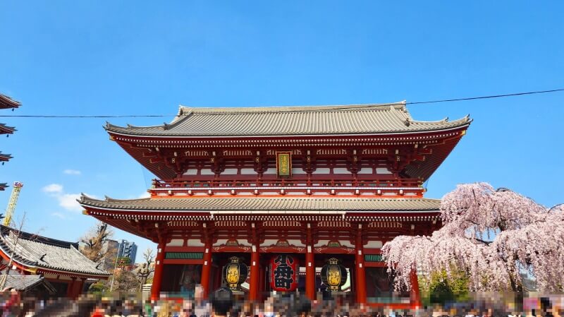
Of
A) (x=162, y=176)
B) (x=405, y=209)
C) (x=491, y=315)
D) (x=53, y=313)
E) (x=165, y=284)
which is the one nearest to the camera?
(x=53, y=313)

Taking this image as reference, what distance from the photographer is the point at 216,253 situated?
1574cm

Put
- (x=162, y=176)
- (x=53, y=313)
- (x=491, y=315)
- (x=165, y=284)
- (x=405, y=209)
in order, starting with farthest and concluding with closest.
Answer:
1. (x=162, y=176)
2. (x=165, y=284)
3. (x=405, y=209)
4. (x=491, y=315)
5. (x=53, y=313)

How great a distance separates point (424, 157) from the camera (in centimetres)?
1680

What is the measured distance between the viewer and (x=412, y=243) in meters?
10.8

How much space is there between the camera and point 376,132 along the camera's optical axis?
1510 cm

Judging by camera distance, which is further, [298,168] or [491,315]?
[298,168]

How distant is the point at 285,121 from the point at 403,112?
26.4 feet

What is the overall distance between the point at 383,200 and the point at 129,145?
13336mm

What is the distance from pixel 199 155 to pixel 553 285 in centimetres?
1490

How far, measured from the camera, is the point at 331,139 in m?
15.5

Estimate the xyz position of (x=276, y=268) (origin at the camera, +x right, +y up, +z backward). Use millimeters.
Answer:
(-280, -5133, -15117)

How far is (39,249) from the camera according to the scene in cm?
2311

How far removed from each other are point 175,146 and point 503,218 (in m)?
14.2

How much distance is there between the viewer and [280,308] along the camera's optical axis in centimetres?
768

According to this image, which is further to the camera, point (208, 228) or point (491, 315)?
point (208, 228)

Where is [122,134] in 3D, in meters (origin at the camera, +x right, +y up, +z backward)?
(-8.00, 1.20, -16.22)

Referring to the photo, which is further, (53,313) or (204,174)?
(204,174)

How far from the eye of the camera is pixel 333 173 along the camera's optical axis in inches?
663

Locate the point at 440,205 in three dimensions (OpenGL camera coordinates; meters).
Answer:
(5.83, -1.71, -11.92)

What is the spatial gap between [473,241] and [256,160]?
10522 millimetres

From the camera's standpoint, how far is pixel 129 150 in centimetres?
1792

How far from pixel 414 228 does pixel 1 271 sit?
22994 mm
